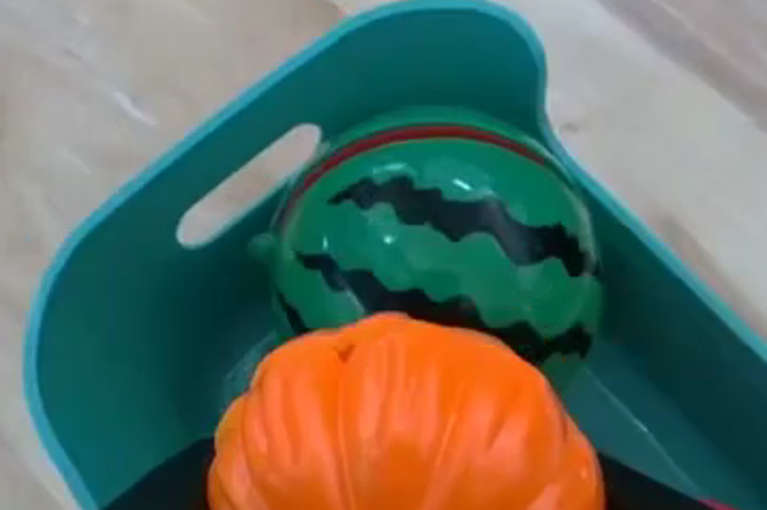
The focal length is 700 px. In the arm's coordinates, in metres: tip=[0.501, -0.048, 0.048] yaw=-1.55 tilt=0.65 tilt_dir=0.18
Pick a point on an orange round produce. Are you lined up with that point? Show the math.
Orange round produce: pixel (408, 496)
Spot straight below the gripper: (408, 481)
Offset right in the picture ≈ 0.002 m
Offset up in the picture ≈ -0.006 m
Picture right, in the arm's axes = (cos(yaw), sin(yaw)) = (cos(-1.55), sin(-1.55)) = (0.021, -1.000)
Picture up, in the arm's axes = (-sin(yaw), cos(yaw)) = (1.000, 0.021)
Move = offset right × picture right + offset up × picture up = 0.002 × (0.021, -1.000) + (-0.006) × (1.000, 0.021) = (-0.006, -0.002) m
Goal = tip + move = (0.501, -0.048) + (-0.006, -0.002) = (0.495, -0.050) m
Distance to move = √((-0.006)² + (-0.002)²) = 0.006 m
Lined up (within 0.02 m)? 0.006 < 0.02, so yes
